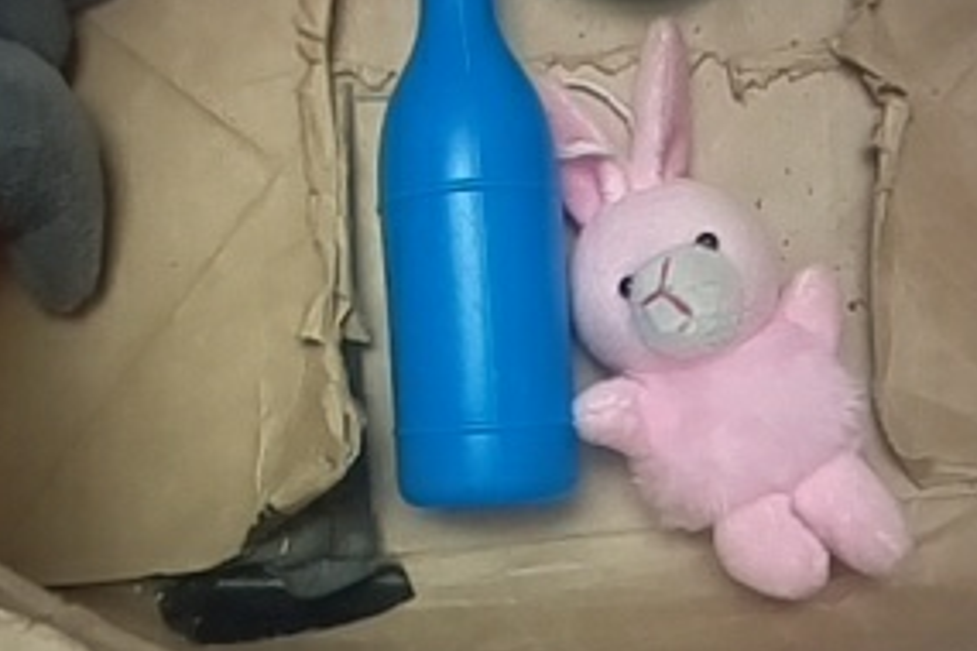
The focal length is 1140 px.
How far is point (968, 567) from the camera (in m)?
0.20
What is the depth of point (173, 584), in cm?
24.2
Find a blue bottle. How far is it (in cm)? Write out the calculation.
Position in the image: (464, 176)
Edges: (380, 199), (555, 188)
Size in the image = √((555 − 380)² + (199 − 188)²) = 175 px
Actual size ≈ 3.2 cm
Distance = focal length × actual size / size in the image = 1140 × 3.2 / 175 = 20.8 cm
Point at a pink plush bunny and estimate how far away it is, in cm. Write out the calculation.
Position in the image: (731, 409)
Edges: (634, 104), (776, 594)
Size in the image = √((776 − 634)² + (594 − 104)²) = 510 px
Actual size ≈ 9.8 cm
Distance = focal length × actual size / size in the image = 1140 × 9.8 / 510 = 21.9 cm
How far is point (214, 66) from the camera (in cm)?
23.1
